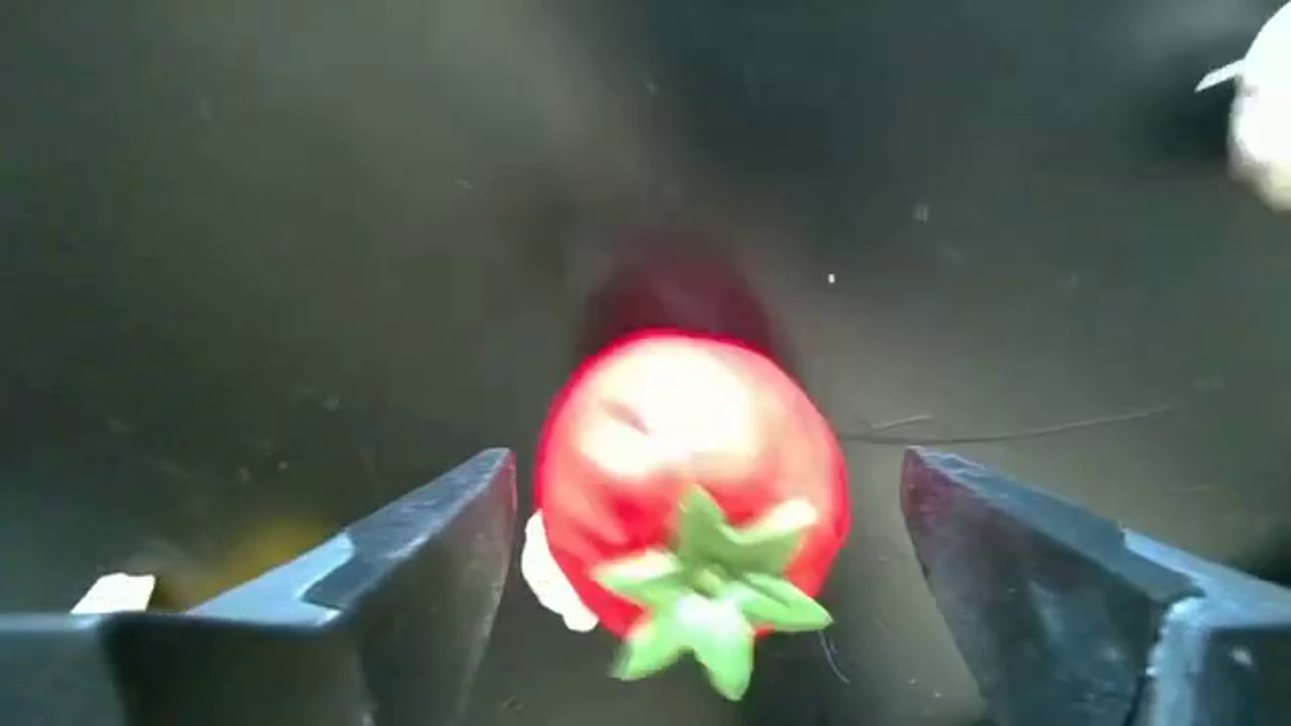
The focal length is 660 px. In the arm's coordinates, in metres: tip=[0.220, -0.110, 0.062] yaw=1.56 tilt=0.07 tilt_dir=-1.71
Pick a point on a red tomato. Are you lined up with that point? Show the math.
Red tomato: at (694, 503)
Going straight down, the gripper lands at: (717, 429)
Gap right in the image ≈ -0.004 m
Gap up in the image ≈ -0.010 m
Image right, in the arm's axes = (cos(yaw), sin(yaw)) = (cos(1.56), sin(1.56)) = (0.011, 1.000)
Image up, in the arm's axes = (-sin(yaw), cos(yaw)) = (-1.000, 0.011)
Move = gap right × image right + gap up × image up = -0.004 × (0.011, 1.000) + (-0.010) × (-1.000, 0.011) = (0.010, -0.004) m
New position = tip + move = (0.220, -0.110) + (0.010, -0.004) = (0.230, -0.114) m
Distance to move = √(0.010² + (-0.004)²) = 0.011 m
Lined up (within 0.02 m)? 0.011 < 0.02, so yes
